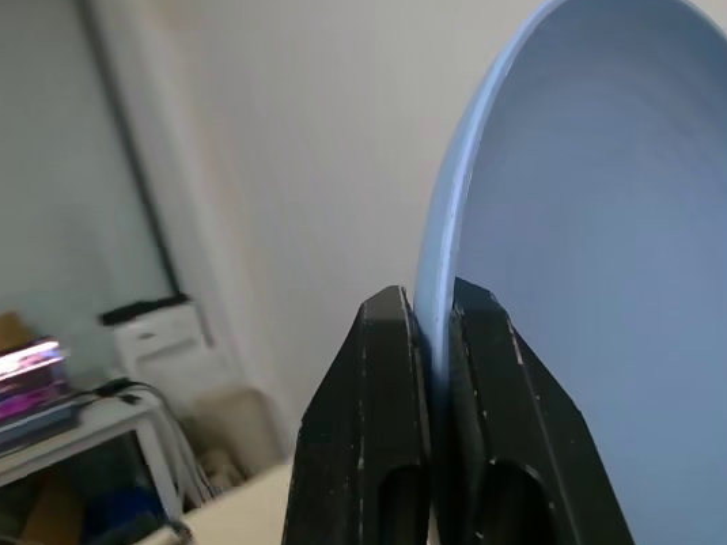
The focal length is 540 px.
Q: Camera-to-surface at 411,318 range in inches?
A: about 3.1 inches
Q: Straight-line distance, the surface at 411,318 to the surface at 636,309 in inches?
A: about 4.0 inches
Q: Camera-to-surface at 714,517 range in inches?
A: about 6.1 inches
Q: In terms of distance to the camera, which is greater: the surface at 302,523 or the surface at 574,67?
A: the surface at 574,67
Q: Need depth of the surface at 636,309 from the camera. (Unit: inches)
A: about 6.0 inches
